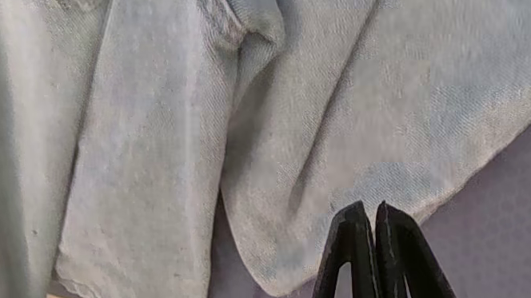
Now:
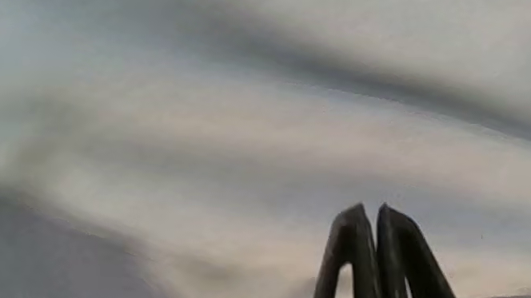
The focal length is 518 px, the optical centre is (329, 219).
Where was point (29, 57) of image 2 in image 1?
[458, 147]
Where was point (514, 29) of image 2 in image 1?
out of view
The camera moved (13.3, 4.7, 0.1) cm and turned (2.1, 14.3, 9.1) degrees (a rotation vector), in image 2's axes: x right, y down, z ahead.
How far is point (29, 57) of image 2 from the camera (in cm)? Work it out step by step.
Match in image 1: (458, 147)
Lens distortion: small
Without the rotation = (458, 147) rotated by (-2.1, -14.3, -9.1) degrees = (315, 159)
Disparity in x = 315 - 29 = 286 px
Pixels from centre = 315 - 329 = -14 px
Depth = (focal length * move right - pixels from centre * move ahead) / disparity = (518 * 13.3 - (-14) * 0.1) / 286 = (6889.4 - (-1.4)) / 286 = 6890.8 / 286 = 24.1 cm
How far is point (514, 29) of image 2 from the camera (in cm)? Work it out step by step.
Match in image 1: out of view, so can't triangulate
Estimated depth: about 24.5 cm
